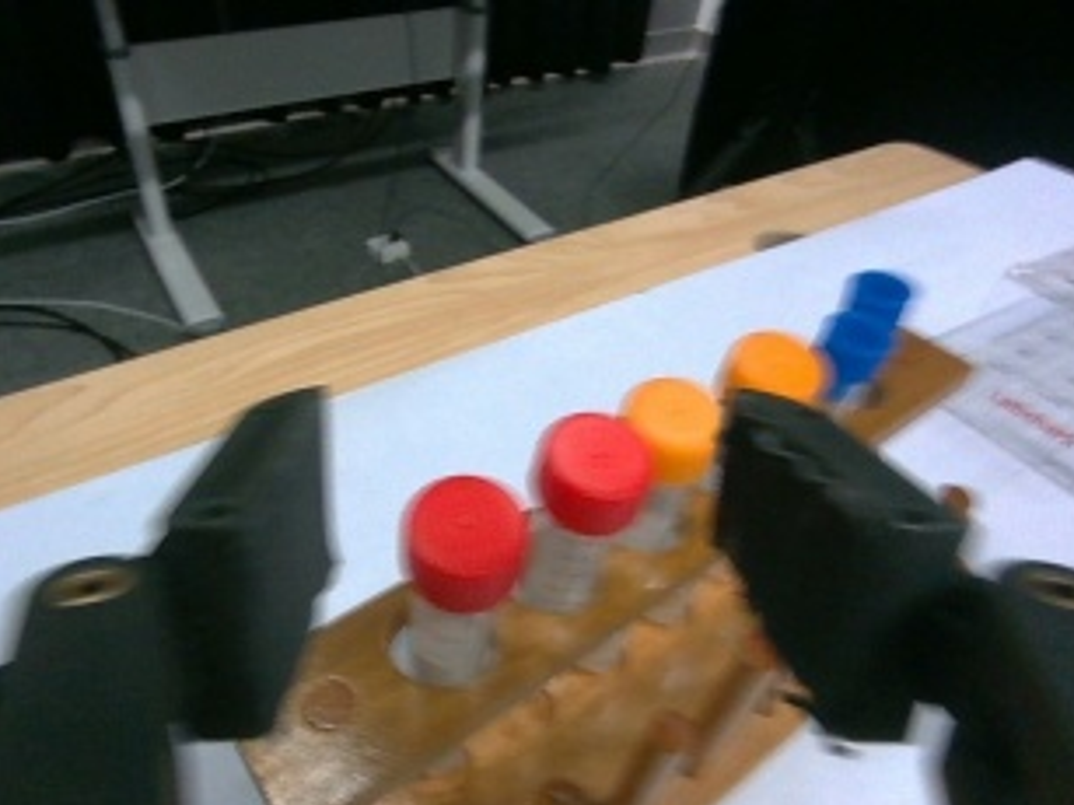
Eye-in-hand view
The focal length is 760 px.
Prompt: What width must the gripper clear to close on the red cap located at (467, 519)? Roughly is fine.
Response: 2 centimeters

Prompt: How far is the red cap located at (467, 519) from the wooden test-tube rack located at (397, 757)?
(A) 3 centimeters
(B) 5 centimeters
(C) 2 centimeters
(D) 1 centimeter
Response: (B) 5 centimeters

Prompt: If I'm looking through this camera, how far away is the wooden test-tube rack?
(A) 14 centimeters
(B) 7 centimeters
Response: (A) 14 centimeters

